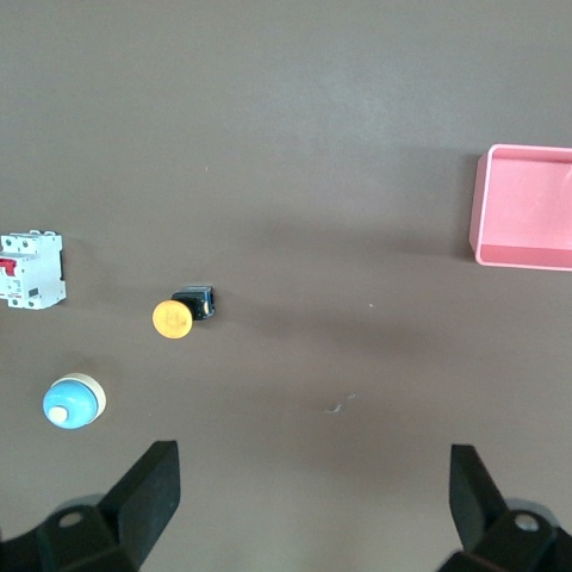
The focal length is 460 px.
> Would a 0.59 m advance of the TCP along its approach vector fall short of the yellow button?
No
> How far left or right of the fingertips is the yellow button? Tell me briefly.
Maybe 0.157 m left.
